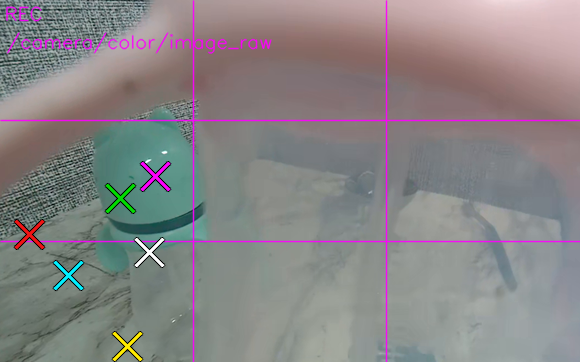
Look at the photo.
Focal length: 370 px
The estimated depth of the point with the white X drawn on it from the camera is 28.2 cm.
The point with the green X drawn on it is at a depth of 26.8 cm.
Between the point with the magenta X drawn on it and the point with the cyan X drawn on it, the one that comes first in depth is the point with the magenta X drawn on it.
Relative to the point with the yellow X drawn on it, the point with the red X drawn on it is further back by 18.4 cm.
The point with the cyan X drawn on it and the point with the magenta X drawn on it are 25.2 cm apart.
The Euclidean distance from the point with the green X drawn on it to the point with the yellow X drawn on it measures 14.5 cm.
